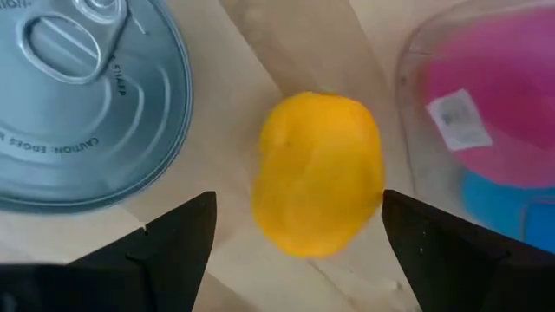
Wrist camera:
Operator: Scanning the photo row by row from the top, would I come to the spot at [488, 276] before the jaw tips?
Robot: No.
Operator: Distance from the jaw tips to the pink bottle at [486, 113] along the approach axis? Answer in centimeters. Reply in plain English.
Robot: Around 2.0 cm to go.
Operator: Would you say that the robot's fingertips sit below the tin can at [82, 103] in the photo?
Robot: Yes.
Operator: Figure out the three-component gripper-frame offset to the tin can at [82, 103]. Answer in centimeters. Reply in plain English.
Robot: 7.0 cm left, 4.0 cm up and 0.9 cm back, gripper frame.
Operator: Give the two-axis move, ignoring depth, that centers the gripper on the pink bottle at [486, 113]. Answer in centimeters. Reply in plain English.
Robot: Approximately 7.8 cm right and 3.1 cm up.
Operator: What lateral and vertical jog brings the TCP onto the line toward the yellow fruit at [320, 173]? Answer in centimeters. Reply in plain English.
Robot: 0.5 cm right and 1.6 cm up should do it.
